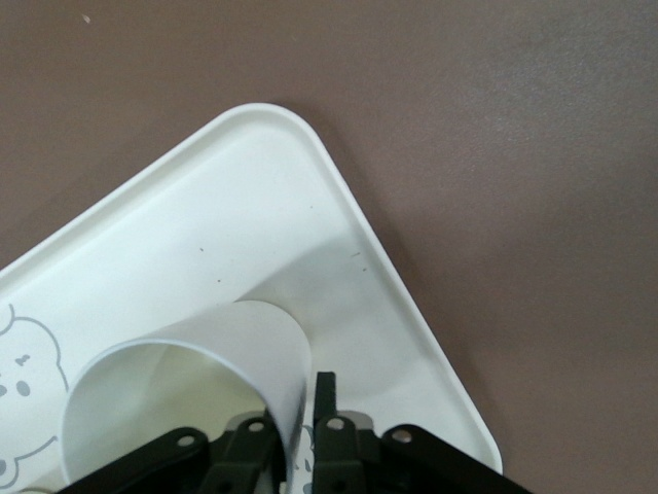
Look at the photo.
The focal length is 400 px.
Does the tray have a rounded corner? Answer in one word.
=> Yes
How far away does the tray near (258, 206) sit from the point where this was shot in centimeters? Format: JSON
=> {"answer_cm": 19.4}
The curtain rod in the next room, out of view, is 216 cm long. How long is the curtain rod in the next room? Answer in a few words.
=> 216 cm
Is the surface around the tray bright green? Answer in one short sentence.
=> No, it is brown.
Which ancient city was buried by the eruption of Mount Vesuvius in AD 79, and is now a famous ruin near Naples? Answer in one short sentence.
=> Pompeii was buried by the eruption.
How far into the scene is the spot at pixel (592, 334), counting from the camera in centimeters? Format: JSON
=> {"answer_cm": 18.0}
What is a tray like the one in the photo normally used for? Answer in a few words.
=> Carrying or holding items
